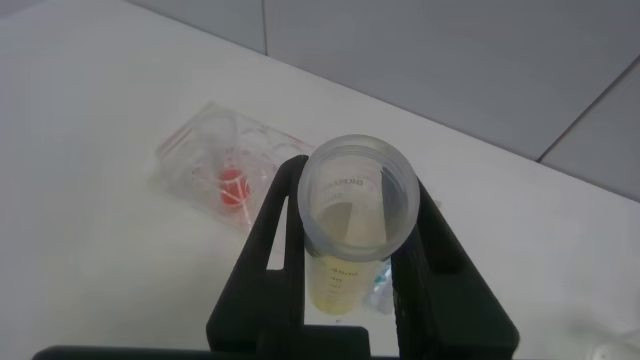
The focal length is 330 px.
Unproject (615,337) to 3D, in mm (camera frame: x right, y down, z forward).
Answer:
(260, 134, 281)

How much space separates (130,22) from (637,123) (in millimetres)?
705

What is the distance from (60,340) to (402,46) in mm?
437

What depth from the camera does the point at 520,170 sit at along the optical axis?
1.270 ft

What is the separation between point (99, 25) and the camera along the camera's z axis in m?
0.542

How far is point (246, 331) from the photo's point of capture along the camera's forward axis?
65mm

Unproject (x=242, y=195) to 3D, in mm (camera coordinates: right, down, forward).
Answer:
(-69, 11, 299)

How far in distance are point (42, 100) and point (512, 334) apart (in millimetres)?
564

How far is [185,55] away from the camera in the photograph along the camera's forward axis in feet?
1.623

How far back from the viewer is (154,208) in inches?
13.33

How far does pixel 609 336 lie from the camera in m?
0.282

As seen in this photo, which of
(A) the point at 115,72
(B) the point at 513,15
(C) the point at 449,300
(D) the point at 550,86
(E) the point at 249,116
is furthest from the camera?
(A) the point at 115,72

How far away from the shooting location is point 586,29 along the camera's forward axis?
28.4 cm

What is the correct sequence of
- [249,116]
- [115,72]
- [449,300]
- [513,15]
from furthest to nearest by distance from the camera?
[115,72] → [249,116] → [513,15] → [449,300]

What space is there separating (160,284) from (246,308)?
265 millimetres

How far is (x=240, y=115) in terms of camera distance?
426 millimetres

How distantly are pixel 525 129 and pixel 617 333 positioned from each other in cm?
21.7

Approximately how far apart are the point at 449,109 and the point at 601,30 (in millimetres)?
154

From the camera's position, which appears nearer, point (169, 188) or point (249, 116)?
point (169, 188)

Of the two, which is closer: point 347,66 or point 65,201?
point 65,201

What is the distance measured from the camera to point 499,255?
0.322 m

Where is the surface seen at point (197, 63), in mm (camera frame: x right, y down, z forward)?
(-180, -180, 484)

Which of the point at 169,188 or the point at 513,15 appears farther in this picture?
the point at 169,188
